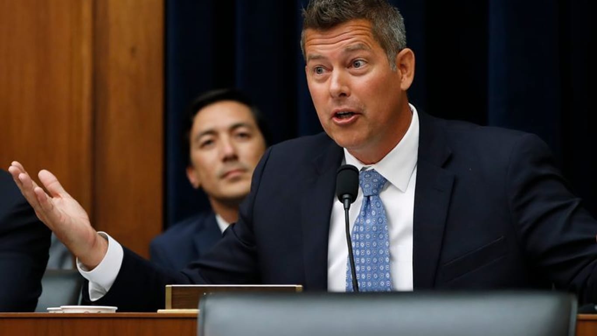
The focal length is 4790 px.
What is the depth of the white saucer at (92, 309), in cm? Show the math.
Endpoints: (60, 309), (117, 309)
Real size ≈ 7.3 cm
Apparent size = 117 - 60 = 57 px
Distance from the camera = focal length * real size / apparent size = 4790 * 7.3 / 57 = 613.5 cm
